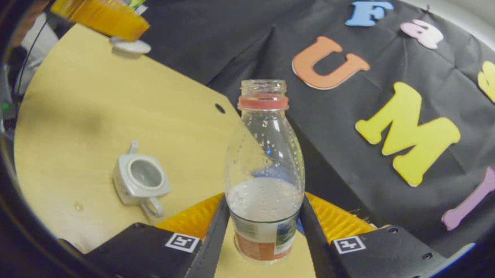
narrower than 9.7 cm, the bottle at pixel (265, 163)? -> yes
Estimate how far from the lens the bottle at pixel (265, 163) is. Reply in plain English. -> The camera depth at the bottle at pixel (265, 163) is 11.1 cm.
